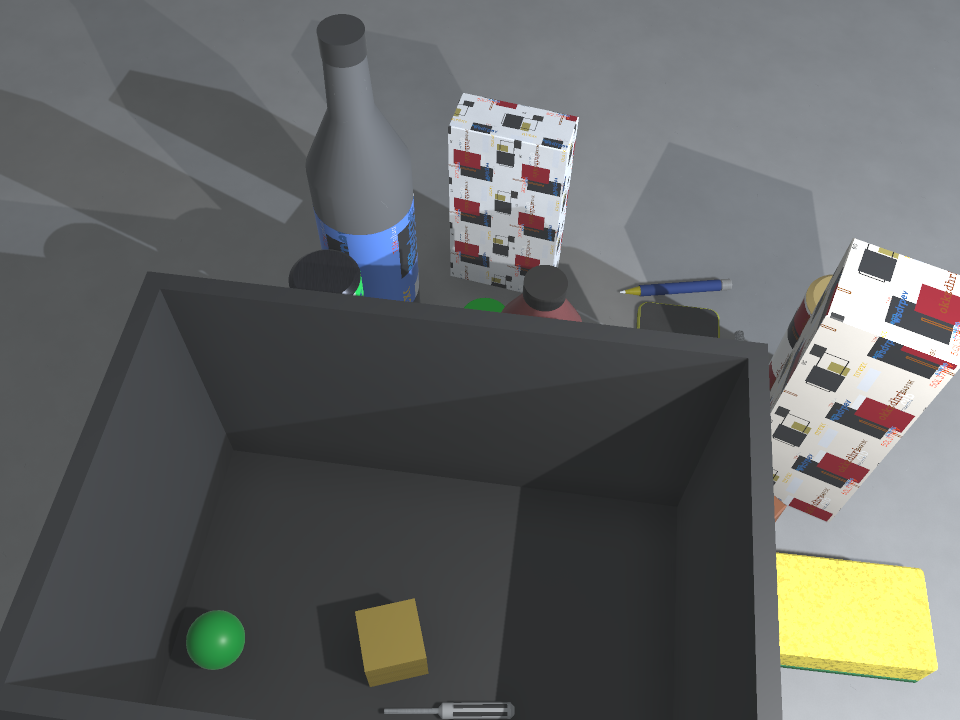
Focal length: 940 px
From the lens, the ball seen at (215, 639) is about 63.6 centimetres away.
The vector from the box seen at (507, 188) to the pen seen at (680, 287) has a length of 20.1 centimetres.
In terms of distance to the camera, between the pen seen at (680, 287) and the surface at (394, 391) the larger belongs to the pen seen at (680, 287).
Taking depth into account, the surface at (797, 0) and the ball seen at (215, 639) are 92.5 centimetres apart.
